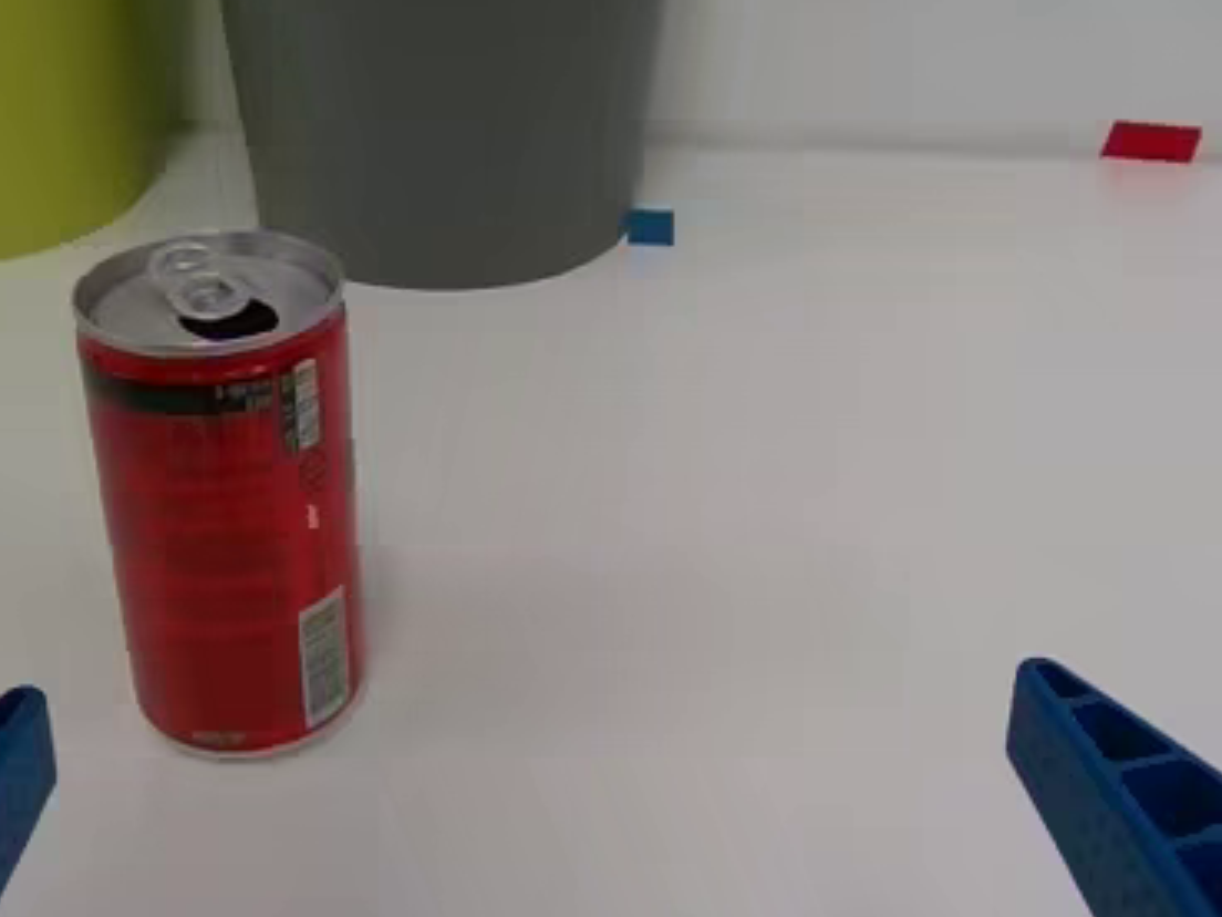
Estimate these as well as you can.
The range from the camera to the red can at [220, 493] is 25 centimetres.
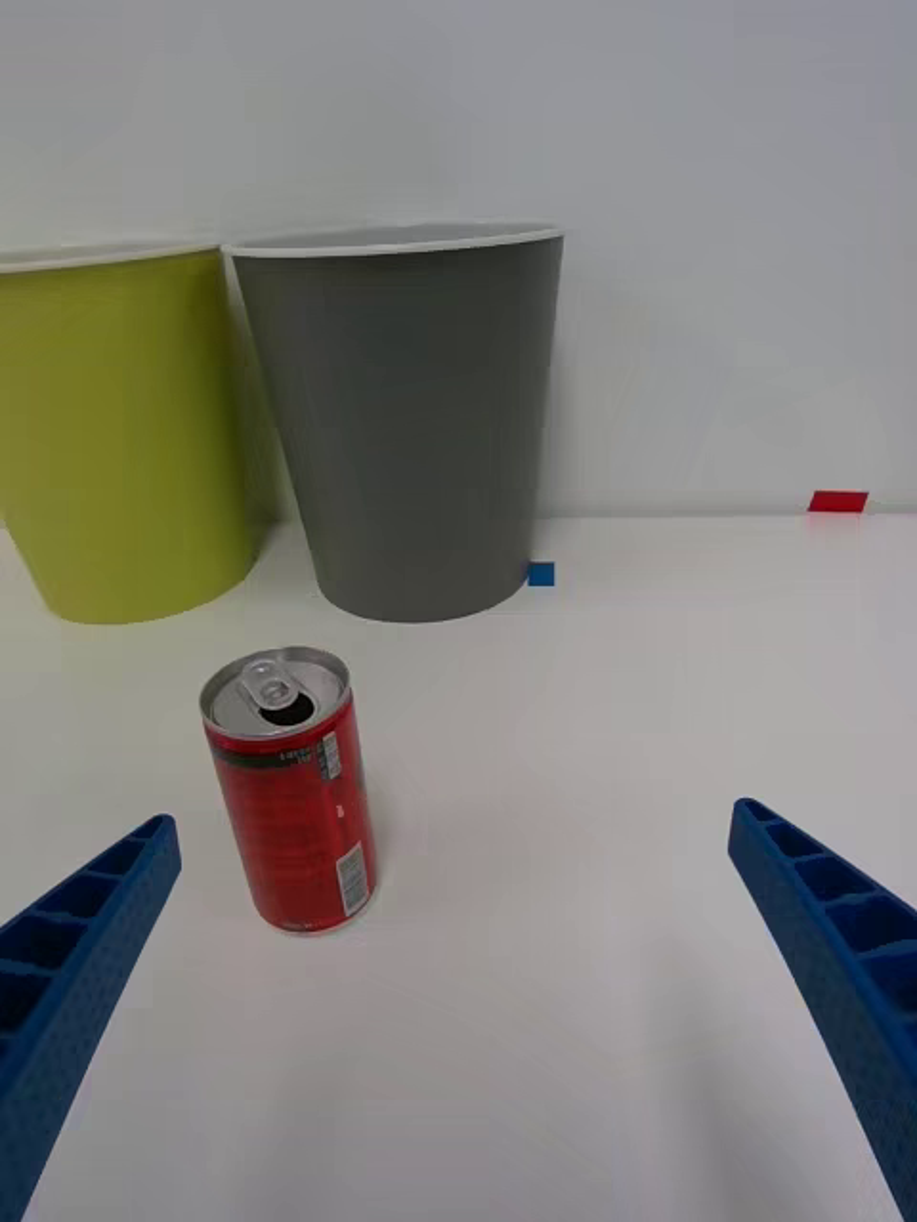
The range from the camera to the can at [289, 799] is 25 centimetres.
